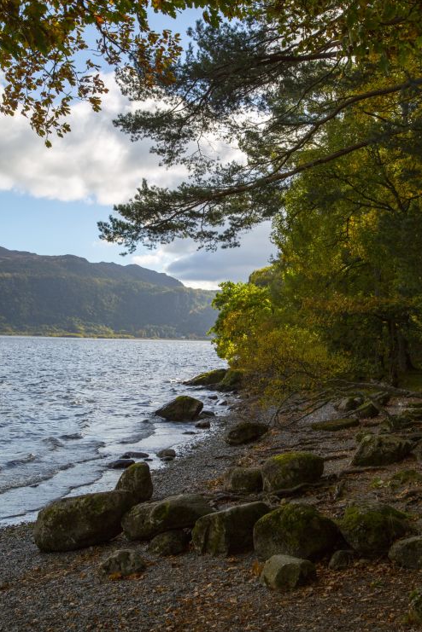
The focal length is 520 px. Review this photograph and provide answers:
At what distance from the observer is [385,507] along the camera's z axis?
27.4 feet

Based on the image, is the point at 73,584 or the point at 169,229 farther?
the point at 169,229

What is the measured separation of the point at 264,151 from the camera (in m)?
15.9

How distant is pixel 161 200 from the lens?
1461 centimetres

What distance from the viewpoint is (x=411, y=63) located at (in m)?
14.0

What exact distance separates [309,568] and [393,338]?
75.9ft

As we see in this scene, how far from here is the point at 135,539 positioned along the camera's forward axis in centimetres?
1082

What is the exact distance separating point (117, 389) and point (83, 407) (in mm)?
15773

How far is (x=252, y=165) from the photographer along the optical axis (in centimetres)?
1512

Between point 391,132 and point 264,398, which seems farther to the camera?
point 264,398

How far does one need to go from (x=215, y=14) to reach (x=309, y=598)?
7.33 metres

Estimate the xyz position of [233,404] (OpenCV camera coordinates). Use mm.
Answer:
(1778, 6973, 40909)

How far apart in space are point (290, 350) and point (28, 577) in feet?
43.5

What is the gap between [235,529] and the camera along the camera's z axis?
9.18m

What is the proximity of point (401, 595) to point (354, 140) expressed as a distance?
16202 millimetres

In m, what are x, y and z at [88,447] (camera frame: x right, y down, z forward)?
(-5.92, 6.35, 25.19)

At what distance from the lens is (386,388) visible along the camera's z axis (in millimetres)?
12971

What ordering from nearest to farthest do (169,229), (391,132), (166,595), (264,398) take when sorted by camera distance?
(166,595), (391,132), (169,229), (264,398)

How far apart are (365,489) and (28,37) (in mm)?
10175

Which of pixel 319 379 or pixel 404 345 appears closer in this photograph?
pixel 319 379

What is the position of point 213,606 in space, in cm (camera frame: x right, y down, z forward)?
(3, 398, 712)

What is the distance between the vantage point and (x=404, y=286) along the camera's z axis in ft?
62.2

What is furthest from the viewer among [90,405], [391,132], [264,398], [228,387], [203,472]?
[228,387]
